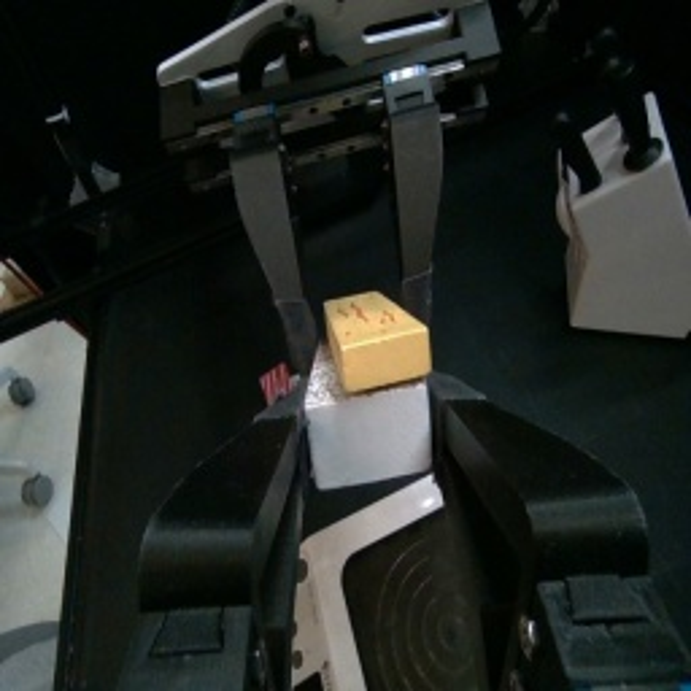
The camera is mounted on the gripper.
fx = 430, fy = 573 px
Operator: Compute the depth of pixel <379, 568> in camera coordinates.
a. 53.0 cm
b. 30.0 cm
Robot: b.
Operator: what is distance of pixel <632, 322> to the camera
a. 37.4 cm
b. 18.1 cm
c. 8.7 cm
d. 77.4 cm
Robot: a.
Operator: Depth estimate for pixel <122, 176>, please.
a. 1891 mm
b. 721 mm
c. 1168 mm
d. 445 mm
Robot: b.
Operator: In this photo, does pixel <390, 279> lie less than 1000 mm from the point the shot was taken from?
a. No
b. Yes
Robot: b.
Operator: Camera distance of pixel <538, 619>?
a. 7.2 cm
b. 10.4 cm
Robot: a.
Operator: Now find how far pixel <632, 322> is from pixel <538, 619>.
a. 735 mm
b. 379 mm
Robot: b.
